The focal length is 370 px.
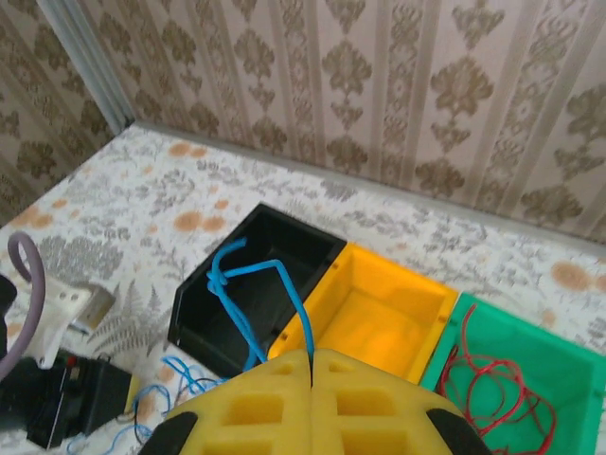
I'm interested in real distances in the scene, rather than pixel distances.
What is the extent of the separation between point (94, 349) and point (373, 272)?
33.4cm

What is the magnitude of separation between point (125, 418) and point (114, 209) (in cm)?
32.2

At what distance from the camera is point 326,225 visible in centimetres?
51.2

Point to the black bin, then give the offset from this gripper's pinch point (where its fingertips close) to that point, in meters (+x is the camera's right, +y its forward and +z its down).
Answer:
(284, 251), offset (-0.029, 0.386, -0.004)

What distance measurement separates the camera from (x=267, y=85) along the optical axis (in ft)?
1.800

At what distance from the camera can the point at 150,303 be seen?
1.506 feet

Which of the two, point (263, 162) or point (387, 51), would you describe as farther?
point (263, 162)

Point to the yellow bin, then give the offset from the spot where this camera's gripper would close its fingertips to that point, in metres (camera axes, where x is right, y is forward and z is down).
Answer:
[379,313], offset (0.082, 0.326, 0.062)

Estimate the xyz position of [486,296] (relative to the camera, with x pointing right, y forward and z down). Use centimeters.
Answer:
(20.7, 42.2, 7.9)

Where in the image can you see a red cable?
(488,393)

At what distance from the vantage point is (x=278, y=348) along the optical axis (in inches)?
12.78

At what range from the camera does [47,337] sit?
296mm

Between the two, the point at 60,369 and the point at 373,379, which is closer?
the point at 373,379

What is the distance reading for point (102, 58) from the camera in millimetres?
675

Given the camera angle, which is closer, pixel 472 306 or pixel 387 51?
pixel 472 306

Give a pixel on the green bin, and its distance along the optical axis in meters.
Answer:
(568, 379), 0.319 meters

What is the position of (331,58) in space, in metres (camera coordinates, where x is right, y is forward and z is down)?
(0.033, 0.468, -0.214)

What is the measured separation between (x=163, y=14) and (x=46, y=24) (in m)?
0.227

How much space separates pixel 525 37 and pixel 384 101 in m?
0.166

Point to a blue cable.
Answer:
[233, 314]

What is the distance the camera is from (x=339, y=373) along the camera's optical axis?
76mm

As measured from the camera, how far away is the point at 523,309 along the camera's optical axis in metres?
0.407
